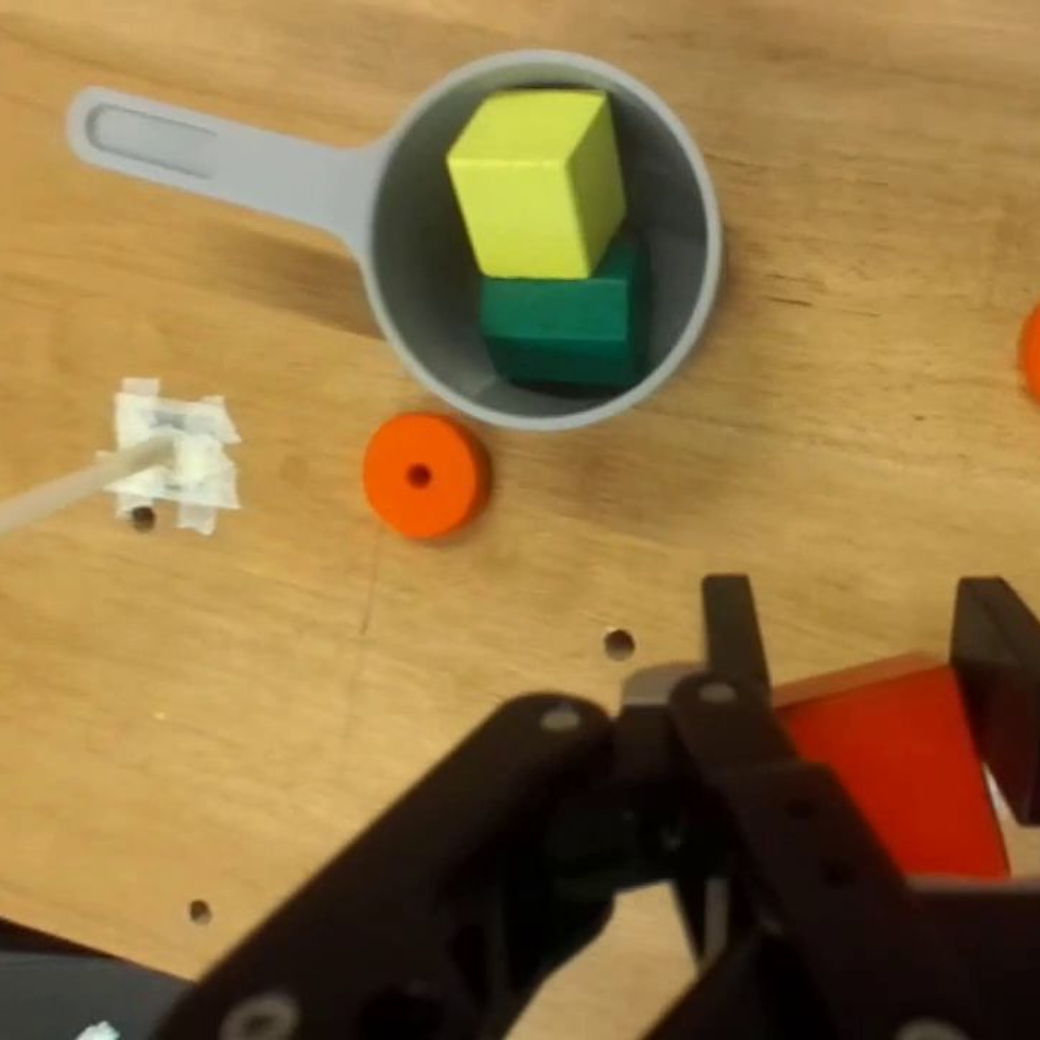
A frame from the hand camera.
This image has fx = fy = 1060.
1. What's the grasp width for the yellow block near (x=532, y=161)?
About 4.1 centimetres, judging by the image.
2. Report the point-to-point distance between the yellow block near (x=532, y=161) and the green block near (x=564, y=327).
That's roughly 4.4 centimetres.
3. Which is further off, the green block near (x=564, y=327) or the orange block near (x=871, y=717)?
My answer is the green block.
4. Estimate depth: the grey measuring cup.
The depth is 25.3 centimetres.
